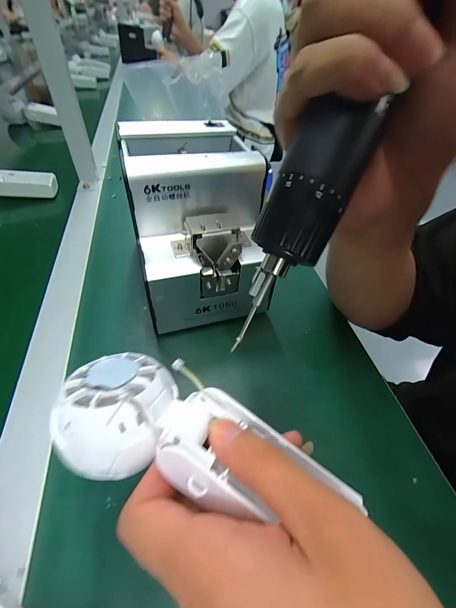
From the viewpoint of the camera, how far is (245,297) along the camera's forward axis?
28.7cm

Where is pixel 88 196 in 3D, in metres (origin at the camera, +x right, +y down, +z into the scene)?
(-0.233, -0.181, 0.470)

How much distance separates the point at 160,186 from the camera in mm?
233

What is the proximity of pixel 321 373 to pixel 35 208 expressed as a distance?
20.19 inches

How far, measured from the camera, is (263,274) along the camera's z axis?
0.432 ft

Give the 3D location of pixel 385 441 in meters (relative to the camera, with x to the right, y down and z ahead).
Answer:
(0.140, 0.122, 0.250)

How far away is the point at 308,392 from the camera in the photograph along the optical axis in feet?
0.96

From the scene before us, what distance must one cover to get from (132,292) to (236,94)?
1.15 m

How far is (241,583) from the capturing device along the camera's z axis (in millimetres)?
85

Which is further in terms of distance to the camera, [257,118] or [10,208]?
[257,118]

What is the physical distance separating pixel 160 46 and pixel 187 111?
831 millimetres

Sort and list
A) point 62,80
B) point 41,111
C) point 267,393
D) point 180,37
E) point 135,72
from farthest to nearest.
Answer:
point 180,37
point 41,111
point 135,72
point 62,80
point 267,393

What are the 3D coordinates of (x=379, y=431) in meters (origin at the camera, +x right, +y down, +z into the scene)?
(0.138, 0.116, 0.257)

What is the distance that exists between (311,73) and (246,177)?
0.15 metres

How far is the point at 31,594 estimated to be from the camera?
0.17 m

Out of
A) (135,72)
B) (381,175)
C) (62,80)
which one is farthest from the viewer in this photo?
(135,72)

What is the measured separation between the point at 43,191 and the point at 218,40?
2.684ft

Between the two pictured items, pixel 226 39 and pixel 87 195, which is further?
pixel 226 39

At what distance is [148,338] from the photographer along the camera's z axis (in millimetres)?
290

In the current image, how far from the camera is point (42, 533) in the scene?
0.19 meters

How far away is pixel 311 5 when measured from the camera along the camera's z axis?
10.3cm

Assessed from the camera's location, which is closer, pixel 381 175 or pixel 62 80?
pixel 381 175

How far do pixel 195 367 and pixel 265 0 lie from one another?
1.08 m
